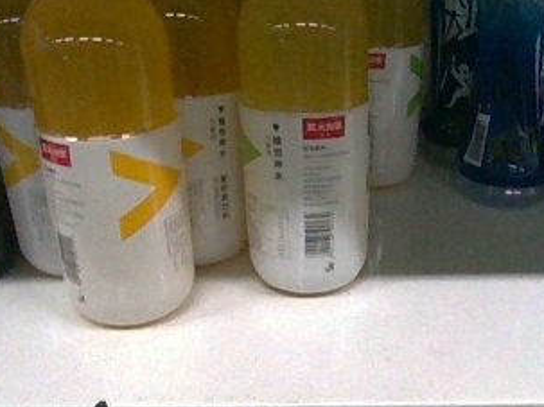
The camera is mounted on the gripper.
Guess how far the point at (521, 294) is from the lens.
0.379 metres
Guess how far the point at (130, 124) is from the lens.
0.322 metres
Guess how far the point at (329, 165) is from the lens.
0.351 metres
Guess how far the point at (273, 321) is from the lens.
0.365 metres
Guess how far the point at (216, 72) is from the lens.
0.366 metres
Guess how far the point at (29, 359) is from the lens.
0.344 metres
